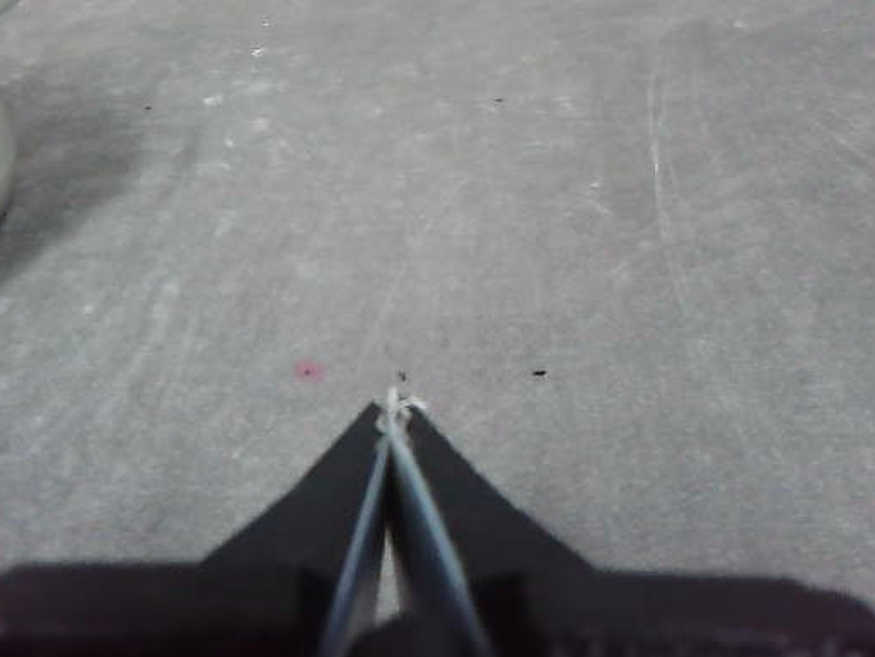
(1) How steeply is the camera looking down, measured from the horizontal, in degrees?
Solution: Approximately 42 deg
